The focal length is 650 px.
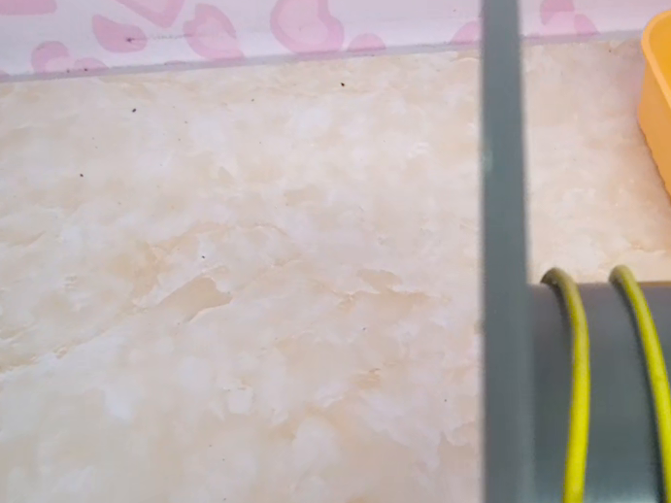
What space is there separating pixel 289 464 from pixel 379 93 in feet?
0.988

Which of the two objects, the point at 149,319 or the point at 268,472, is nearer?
the point at 268,472

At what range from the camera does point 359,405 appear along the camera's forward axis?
380mm

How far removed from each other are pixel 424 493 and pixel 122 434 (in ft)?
0.558

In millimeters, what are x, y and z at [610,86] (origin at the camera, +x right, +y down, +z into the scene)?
(227, -129, 532)

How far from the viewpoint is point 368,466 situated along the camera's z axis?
1.163 feet

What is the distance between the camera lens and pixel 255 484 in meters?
0.360

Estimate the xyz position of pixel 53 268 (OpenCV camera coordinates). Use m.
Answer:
(-0.169, 0.016, 0.481)

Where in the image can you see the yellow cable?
(663,440)

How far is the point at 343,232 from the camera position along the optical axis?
468 millimetres

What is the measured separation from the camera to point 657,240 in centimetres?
42.3

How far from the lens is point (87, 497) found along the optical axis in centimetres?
37.2

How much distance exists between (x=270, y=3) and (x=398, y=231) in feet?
0.783

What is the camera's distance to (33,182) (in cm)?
53.6

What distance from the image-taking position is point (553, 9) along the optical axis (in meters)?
0.597

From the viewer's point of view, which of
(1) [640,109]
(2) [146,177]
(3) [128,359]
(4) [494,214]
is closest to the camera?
(4) [494,214]

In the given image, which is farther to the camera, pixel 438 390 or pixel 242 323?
pixel 242 323

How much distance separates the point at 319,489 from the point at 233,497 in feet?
0.147
